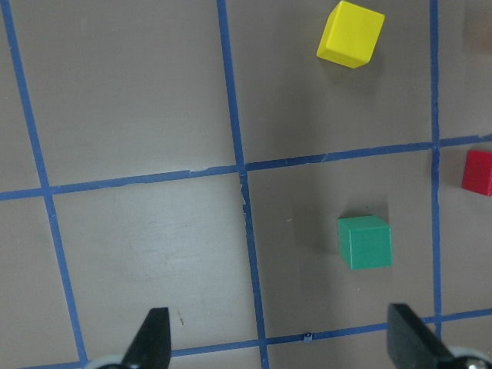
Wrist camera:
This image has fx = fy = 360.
(1) Determine the left-right offset of the red block from the fingertips. [centimeters]
Solution: Roughly 26.7 cm right for the red block.
(2) In the wrist-mounted camera's frame, is an up or a down shift needed to point at the red block?
Solution: Up.
(3) camera to the red block distance pls
[centimeters]
Solution: It's about 43.1 cm away.
